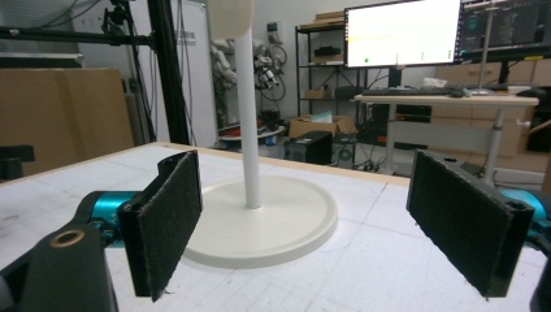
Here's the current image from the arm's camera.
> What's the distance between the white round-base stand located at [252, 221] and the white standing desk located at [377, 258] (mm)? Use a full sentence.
The segment joining the white round-base stand located at [252, 221] and the white standing desk located at [377, 258] has a length of 138 millimetres.
